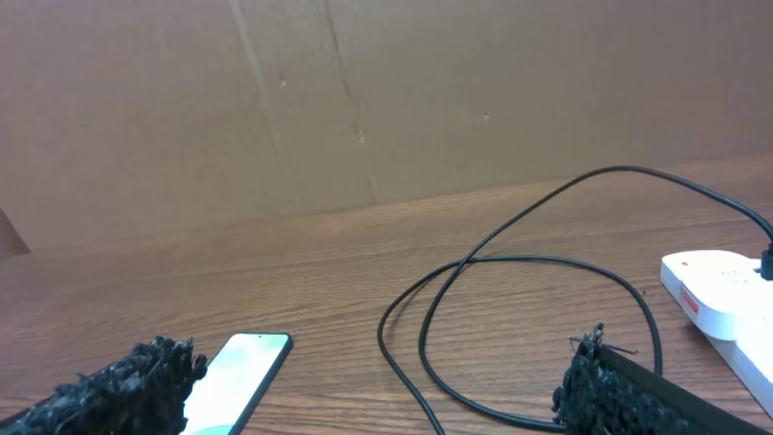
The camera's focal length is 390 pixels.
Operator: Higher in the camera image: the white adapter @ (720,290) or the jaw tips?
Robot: The white adapter @ (720,290).
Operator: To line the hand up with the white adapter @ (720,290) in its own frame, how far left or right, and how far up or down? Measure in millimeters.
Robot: Right by 231mm, down by 87mm.
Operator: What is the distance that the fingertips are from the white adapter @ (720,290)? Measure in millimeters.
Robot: About 290mm.
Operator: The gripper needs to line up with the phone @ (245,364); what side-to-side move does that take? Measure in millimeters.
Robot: Left by 132mm.
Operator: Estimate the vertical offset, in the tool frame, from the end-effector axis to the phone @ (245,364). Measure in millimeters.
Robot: Down by 211mm.
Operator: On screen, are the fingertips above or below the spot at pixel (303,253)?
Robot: Below.
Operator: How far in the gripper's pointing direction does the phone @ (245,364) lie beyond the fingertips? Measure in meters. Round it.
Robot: About 0.21m.
